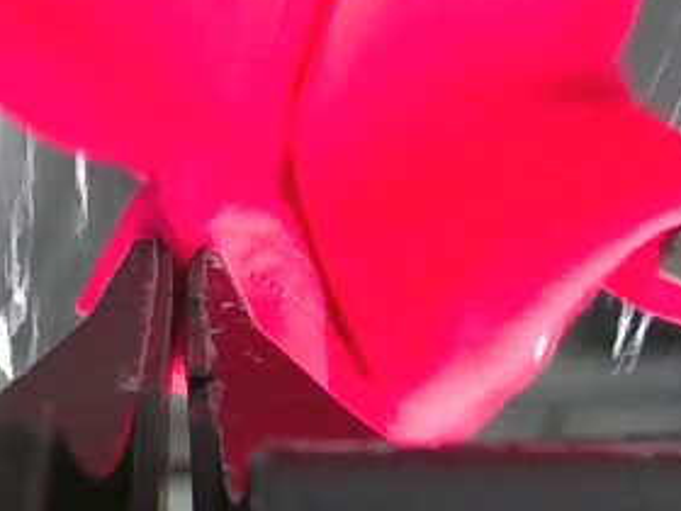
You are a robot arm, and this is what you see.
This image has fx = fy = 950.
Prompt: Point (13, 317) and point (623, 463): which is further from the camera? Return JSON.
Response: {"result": "point (13, 317)"}

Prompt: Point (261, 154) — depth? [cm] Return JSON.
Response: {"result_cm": 23.1}

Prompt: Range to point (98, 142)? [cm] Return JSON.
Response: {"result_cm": 21.5}

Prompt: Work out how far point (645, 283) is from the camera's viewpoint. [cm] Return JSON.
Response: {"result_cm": 24.4}

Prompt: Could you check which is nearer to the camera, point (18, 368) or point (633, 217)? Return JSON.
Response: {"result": "point (18, 368)"}

